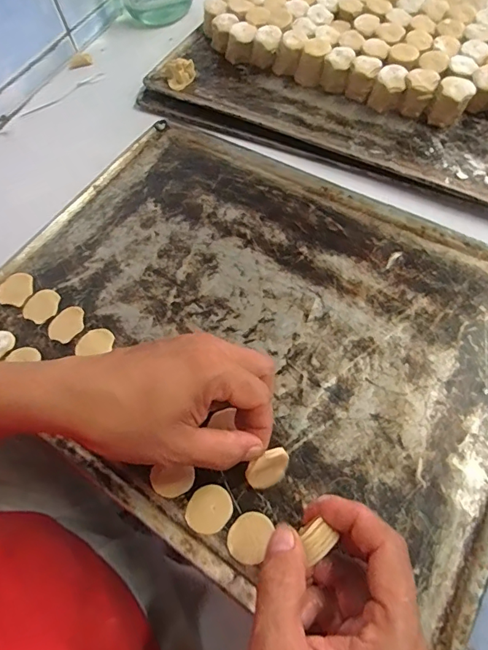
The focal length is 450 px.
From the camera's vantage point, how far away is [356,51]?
1.529ft

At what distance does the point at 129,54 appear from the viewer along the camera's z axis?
59.0 centimetres

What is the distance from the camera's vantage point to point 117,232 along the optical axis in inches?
17.65

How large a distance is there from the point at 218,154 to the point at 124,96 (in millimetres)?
173

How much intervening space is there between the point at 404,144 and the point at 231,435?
34.8 centimetres

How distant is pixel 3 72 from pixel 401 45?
47.8cm

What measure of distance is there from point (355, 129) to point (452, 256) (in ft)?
0.595

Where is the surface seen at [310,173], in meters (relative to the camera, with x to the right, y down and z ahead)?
(0.070, -0.161, 0.455)

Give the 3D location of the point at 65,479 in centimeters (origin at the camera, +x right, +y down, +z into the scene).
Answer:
(-19.6, 16.6, 51.9)

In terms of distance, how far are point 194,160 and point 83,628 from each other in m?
0.423

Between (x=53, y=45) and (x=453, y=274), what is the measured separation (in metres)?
0.581

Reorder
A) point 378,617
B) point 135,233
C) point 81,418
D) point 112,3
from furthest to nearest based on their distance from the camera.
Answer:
point 112,3 > point 135,233 > point 81,418 > point 378,617

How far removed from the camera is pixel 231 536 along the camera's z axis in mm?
318

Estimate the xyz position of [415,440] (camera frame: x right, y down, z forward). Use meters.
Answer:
(0.124, 0.081, 0.330)

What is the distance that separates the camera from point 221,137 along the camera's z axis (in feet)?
1.605

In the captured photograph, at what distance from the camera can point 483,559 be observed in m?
0.291

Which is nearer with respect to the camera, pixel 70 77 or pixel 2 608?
pixel 2 608

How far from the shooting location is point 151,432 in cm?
27.1

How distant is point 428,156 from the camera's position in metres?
0.434

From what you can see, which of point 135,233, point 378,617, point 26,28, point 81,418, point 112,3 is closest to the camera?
point 378,617

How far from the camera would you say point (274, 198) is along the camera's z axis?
0.448 meters

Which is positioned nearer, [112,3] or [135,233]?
[135,233]
